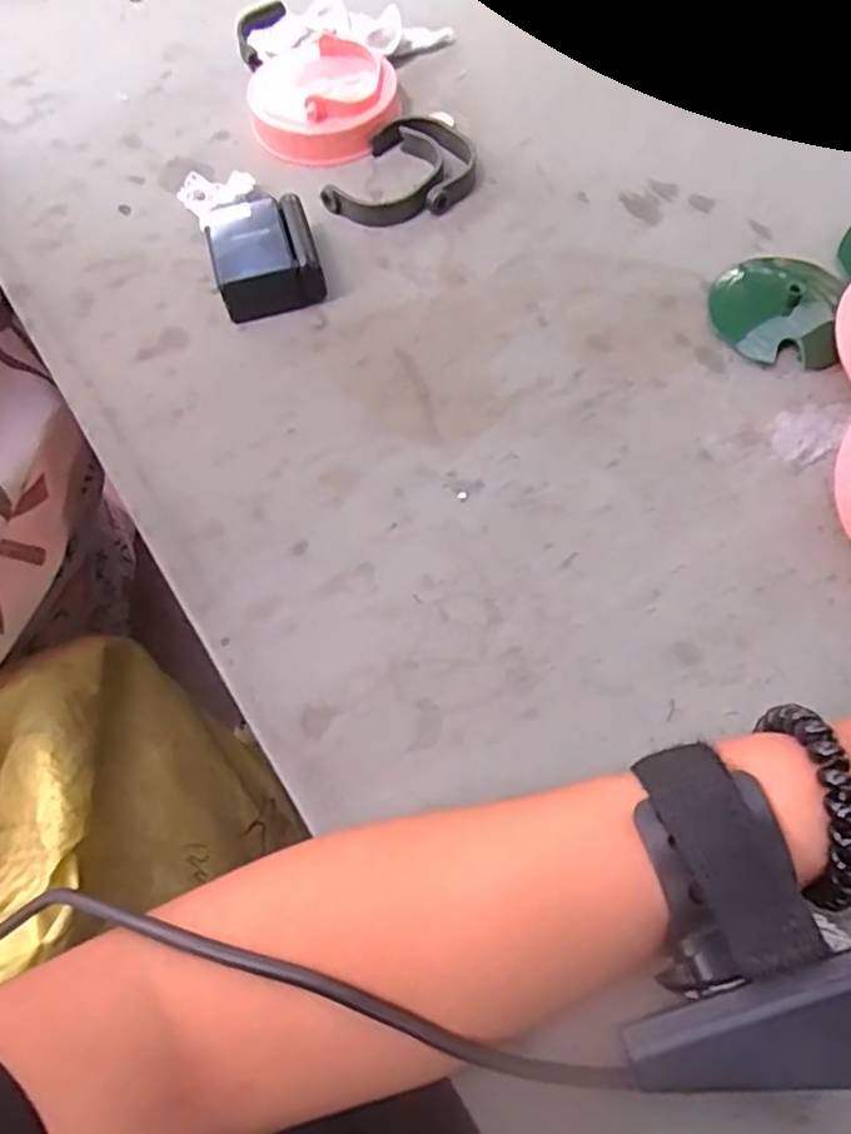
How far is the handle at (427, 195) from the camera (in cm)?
42.7
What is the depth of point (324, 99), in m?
0.436
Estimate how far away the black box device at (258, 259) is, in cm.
39.4
